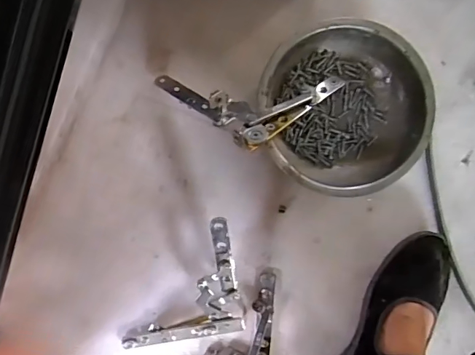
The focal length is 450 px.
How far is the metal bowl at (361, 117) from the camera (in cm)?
48.9
